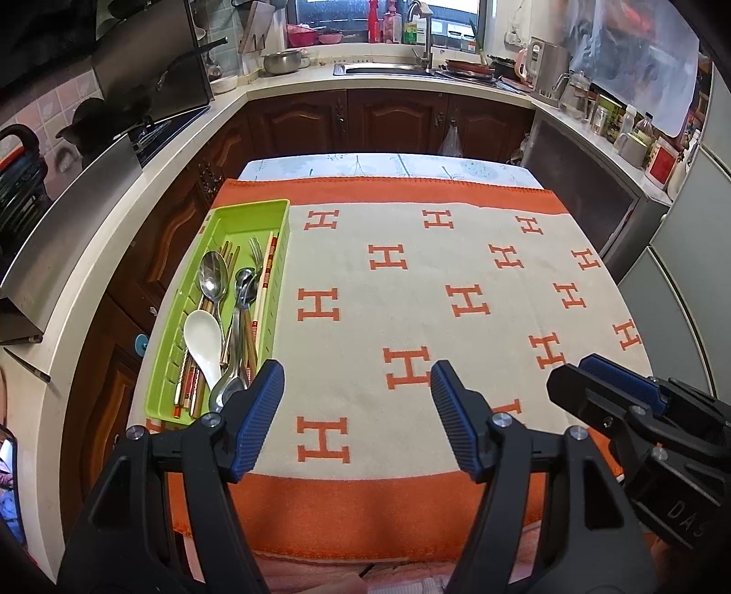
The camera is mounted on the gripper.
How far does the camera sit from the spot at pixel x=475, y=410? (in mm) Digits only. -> 82
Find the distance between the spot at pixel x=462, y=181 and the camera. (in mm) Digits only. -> 483
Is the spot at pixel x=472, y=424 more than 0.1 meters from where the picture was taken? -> Nope.
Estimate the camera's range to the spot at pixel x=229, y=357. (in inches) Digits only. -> 10.2
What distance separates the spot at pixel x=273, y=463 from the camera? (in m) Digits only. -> 0.206
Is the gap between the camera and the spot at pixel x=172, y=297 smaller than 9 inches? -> Nope.
